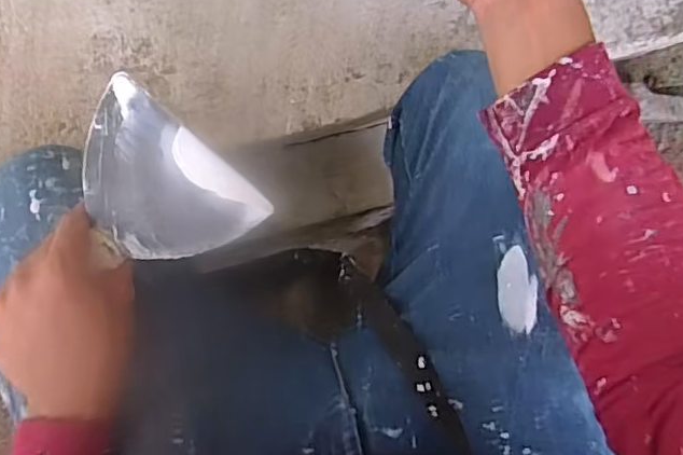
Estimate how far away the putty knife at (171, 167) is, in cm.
43.5
